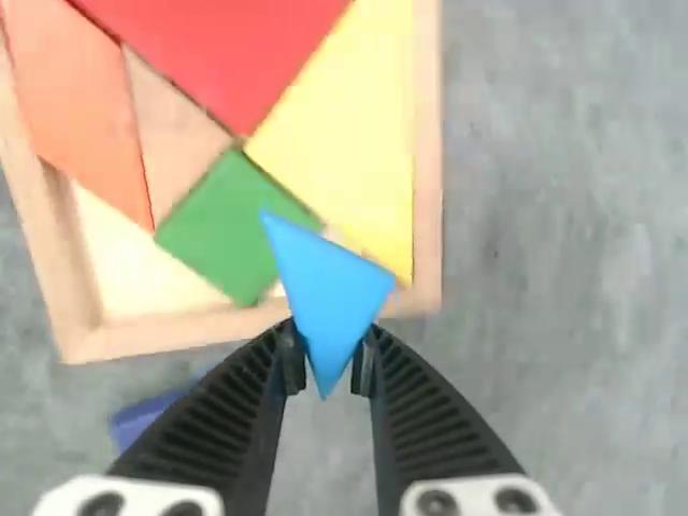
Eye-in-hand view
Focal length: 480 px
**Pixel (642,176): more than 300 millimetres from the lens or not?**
No

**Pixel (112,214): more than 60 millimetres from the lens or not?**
Yes

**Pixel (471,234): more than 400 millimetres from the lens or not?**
No

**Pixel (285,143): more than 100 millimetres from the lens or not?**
Yes

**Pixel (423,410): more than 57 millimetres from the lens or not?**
Yes

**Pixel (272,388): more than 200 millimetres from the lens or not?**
No

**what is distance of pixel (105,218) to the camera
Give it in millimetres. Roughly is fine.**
141

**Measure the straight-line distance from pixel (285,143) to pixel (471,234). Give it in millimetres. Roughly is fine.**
75

